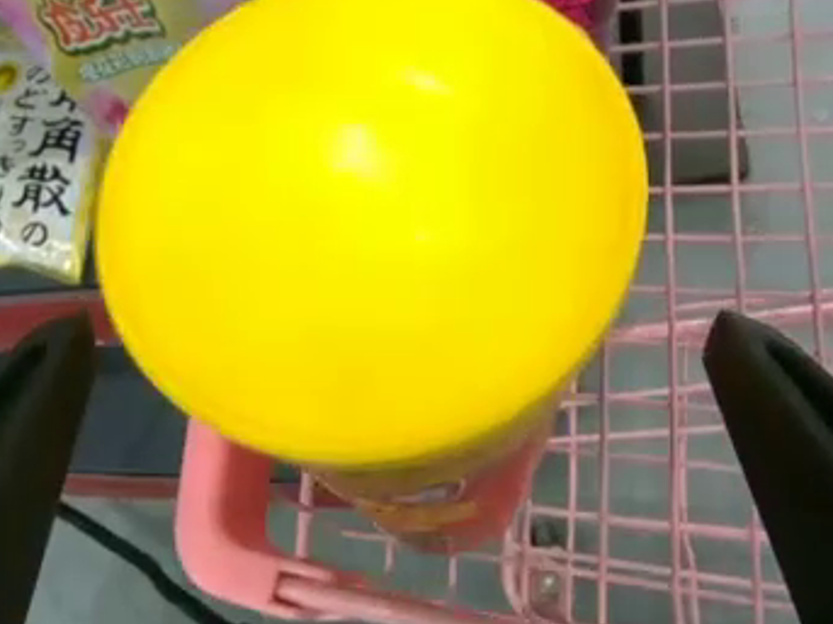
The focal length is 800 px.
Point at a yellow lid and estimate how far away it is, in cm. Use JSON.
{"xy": [375, 197], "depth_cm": 8.3}
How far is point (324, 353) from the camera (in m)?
0.084
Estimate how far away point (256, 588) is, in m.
0.184
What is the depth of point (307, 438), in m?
0.087
